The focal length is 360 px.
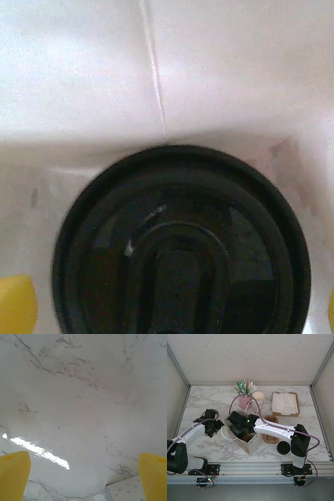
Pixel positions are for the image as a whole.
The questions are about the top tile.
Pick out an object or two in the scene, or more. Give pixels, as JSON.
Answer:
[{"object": "white paper bag", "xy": [25, 54]}, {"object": "takeout coffee", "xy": [181, 259]}]

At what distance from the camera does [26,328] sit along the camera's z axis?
9.2 centimetres

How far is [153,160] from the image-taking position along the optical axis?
108 mm

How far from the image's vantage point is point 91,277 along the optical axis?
0.342 ft

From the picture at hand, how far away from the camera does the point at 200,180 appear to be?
4.16 inches

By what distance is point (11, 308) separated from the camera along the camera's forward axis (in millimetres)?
84

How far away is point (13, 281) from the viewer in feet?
0.29

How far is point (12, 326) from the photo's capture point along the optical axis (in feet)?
0.28
